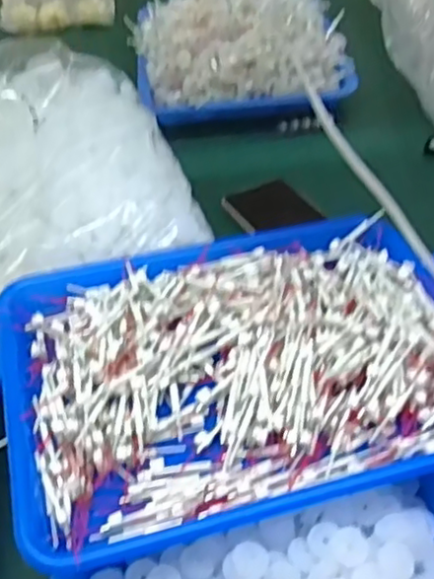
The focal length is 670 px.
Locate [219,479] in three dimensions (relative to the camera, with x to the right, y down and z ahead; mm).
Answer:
(1, 117, 406)

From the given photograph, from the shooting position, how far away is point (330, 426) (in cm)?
43.4

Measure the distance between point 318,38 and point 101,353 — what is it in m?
0.546

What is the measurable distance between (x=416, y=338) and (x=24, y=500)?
11.07 inches

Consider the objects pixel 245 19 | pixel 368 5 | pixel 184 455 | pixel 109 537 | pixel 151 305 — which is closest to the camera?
pixel 109 537

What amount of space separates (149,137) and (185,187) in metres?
0.059

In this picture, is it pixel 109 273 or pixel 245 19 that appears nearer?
pixel 109 273

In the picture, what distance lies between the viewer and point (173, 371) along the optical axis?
1.499 feet

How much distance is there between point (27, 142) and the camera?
1.941 feet

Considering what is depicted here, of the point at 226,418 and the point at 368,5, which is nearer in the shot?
the point at 226,418

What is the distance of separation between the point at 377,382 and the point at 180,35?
0.569 metres

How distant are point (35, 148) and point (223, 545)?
14.89 inches

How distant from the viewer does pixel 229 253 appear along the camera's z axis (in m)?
0.547

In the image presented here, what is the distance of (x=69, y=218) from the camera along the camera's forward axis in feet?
1.869

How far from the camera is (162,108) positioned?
82.6cm

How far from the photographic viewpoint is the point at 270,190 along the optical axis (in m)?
0.719

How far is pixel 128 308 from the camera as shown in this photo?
0.491 m

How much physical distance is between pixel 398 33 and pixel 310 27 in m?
0.115

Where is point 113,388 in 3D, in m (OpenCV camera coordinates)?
(-0.069, 0.066, 0.439)

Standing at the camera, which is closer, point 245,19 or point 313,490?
point 313,490

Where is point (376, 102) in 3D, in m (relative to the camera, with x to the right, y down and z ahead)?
(0.191, -0.224, 0.832)

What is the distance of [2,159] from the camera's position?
585 millimetres

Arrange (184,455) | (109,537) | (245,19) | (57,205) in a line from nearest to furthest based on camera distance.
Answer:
(109,537) < (184,455) < (57,205) < (245,19)
